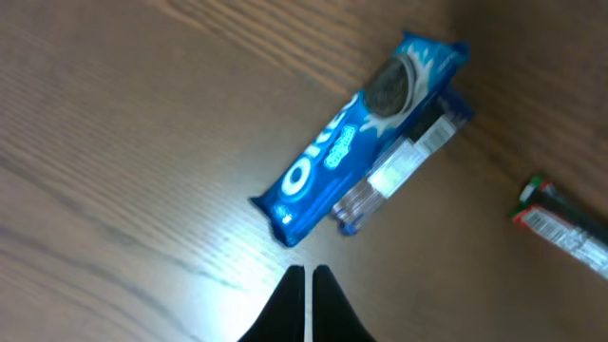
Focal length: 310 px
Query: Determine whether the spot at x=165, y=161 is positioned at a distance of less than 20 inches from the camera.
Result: Yes
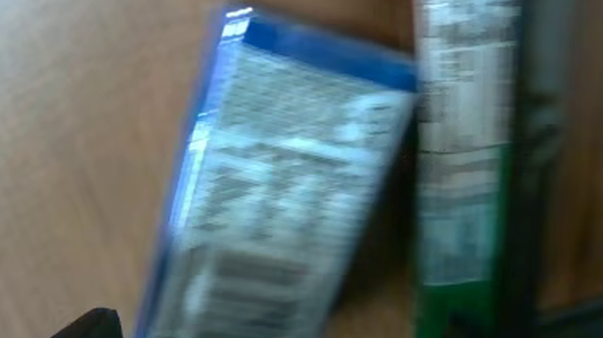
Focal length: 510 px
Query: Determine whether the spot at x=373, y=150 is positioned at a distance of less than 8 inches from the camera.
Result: Yes
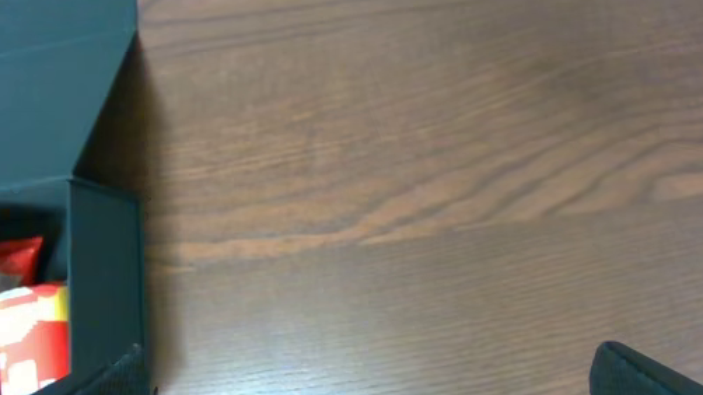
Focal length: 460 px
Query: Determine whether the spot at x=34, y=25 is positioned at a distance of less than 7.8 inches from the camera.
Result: No
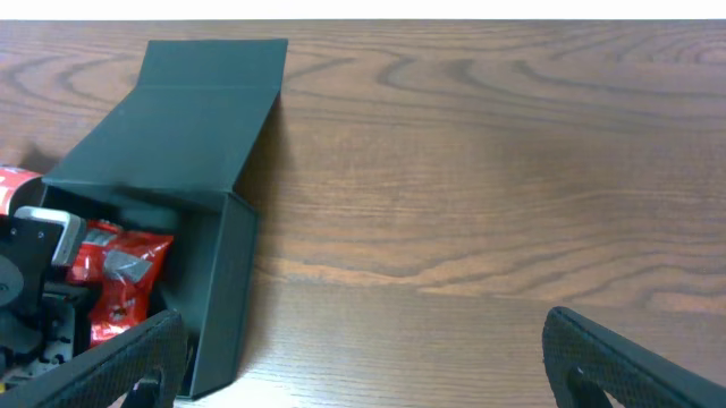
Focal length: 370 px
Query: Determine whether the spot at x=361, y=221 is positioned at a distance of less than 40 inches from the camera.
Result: Yes
